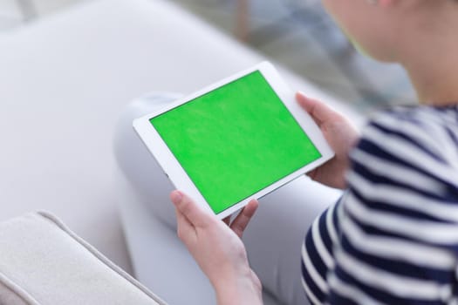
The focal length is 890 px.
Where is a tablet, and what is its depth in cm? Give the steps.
Location: (235, 140)
Opposite edges: (149, 149), (318, 130)
Span in the image = √((318 - 149)² + (149 - 130)²) = 170 px
Real span ≈ 18.3 cm
Distance from the camera = focal length × real span / span in the image = 890 × 18.3 / 170 = 95.8 cm
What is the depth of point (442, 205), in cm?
70.5
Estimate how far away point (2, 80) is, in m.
1.29
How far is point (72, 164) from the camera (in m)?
1.19
